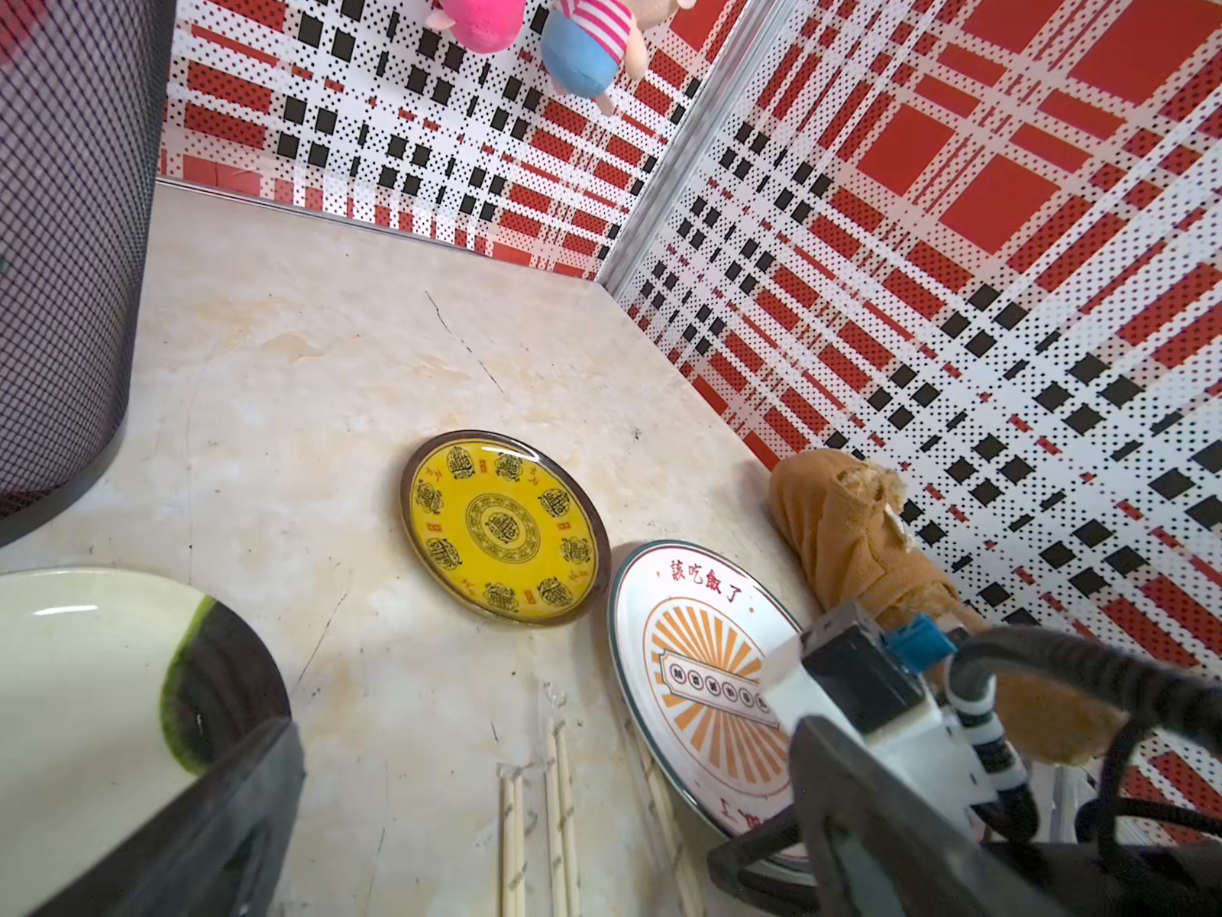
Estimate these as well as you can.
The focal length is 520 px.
Going by the photo, to move the plate near (506,533) to where the shaggy tan plush toy near (832,498) is, would you go right or left?
a) right
b) left
a

Is the plate near (506,533) narrow enough for the robot's fingers, which open to 18 cm?
a) No
b) Yes
b

